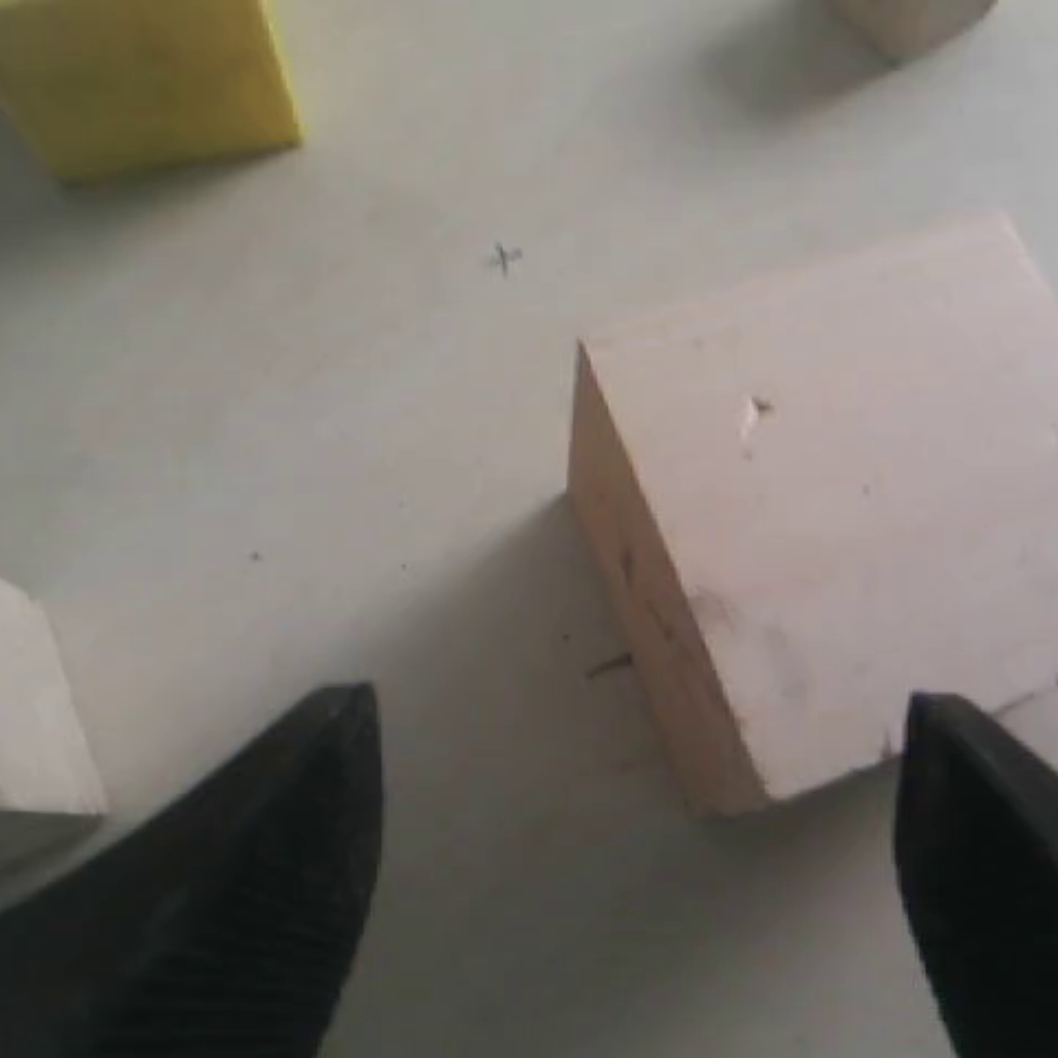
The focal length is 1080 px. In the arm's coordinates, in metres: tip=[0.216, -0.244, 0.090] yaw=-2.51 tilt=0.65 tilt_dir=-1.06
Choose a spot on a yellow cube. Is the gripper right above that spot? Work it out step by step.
Yellow cube: at (120, 87)
Going straight down, the gripper lands at: (598, 784)
Offset right in the picture ≈ -0.111 m
Offset up in the picture ≈ 0.150 m
Picture right, in the arm's axes = (cos(yaw), sin(yaw)) = (cos(-2.51), sin(-2.51)) = (-0.807, -0.590)
Picture up, in the arm's axes = (-sin(yaw), cos(yaw)) = (0.590, -0.807)
Move = offset right · picture right + offset up · picture up = -0.111 · (-0.807, -0.590) + 0.150 · (0.590, -0.807) = (0.178, -0.056) m
Target = tip + move = (0.216, -0.244) + (0.178, -0.056) = (0.394, -0.300) m
Length of the move = √(0.178² + (-0.056)²) = 0.187 m
Lined up (within 0.02 m)? 0.187 ≥ 0.02, so no
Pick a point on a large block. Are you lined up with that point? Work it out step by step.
Large block: at (862, 483)
Going straight down, the gripper lands at: (598, 784)
Offset right in the picture ≈ 0.035 m
Offset up in the picture ≈ 0.043 m
Picture right, in the arm's axes = (cos(yaw), sin(yaw)) = (cos(-2.51), sin(-2.51)) = (-0.807, -0.590)
Picture up, in the arm's axes = (-sin(yaw), cos(yaw)) = (0.590, -0.807)
Move = offset right · picture right + offset up · picture up = 0.035 · (-0.807, -0.590) + 0.043 · (0.590, -0.807) = (-0.003, -0.055) m
Target = tip + move = (0.216, -0.244) + (-0.003, -0.055) = (0.213, -0.299) m
Length of the move = √((-0.003)² + (-0.055)²) = 0.055 m
Lined up (within 0.02 m)? 0.055 ≥ 0.02, so no
